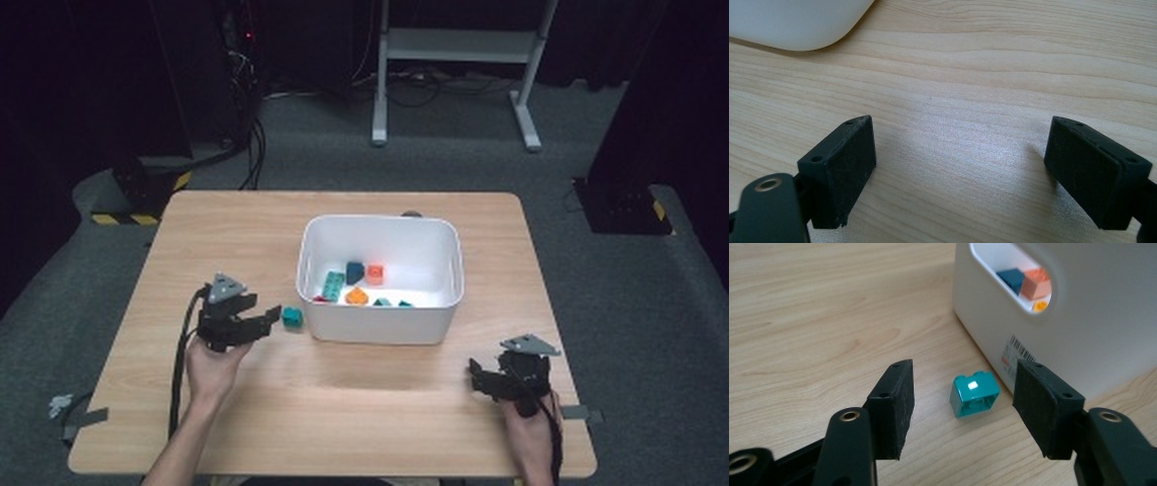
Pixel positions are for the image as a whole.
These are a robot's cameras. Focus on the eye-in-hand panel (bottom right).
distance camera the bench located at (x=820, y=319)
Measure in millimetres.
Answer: 231 millimetres
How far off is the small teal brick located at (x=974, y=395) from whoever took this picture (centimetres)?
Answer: 16.0 centimetres
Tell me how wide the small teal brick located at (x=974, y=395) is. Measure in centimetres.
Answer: 4.0 centimetres
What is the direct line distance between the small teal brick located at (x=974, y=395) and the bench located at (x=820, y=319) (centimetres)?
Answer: 18.3 centimetres
